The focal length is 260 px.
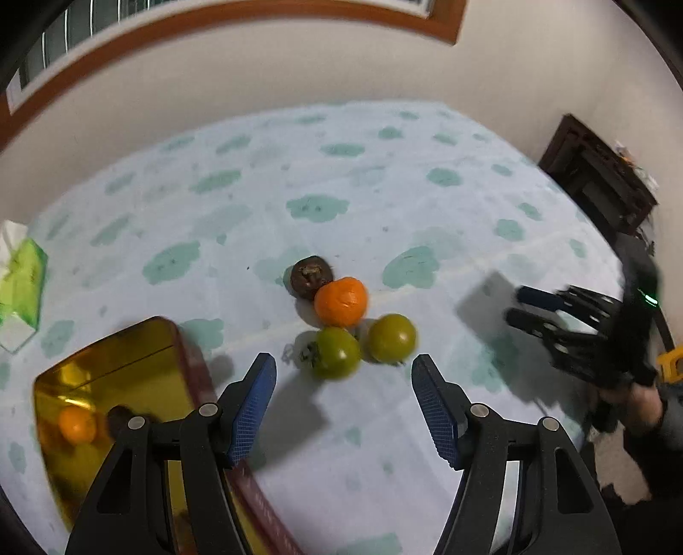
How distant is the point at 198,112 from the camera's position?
1.586 feet

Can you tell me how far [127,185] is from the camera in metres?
0.281

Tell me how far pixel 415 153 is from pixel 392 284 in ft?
0.889

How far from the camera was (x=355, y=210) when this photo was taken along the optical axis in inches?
11.03

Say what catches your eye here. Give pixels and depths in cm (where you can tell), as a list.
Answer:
- table (384, 192): 30.5 cm
- gold tin (106, 376)

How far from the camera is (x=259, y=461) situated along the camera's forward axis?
0.145 m

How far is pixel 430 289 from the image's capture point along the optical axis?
0.235 m

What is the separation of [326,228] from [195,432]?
0.227 meters

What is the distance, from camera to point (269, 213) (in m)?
0.264

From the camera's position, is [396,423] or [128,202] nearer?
[396,423]

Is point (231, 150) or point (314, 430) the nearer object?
point (314, 430)

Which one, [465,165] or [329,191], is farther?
[465,165]

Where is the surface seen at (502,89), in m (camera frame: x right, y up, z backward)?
(0.756, 0.942, -0.794)

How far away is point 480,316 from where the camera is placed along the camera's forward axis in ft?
0.741

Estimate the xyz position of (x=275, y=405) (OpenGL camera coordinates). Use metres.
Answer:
(-0.047, -0.082, -0.168)

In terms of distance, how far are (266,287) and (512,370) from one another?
23.5 centimetres

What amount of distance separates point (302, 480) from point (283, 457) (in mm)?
21

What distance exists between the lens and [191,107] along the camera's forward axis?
0.462m
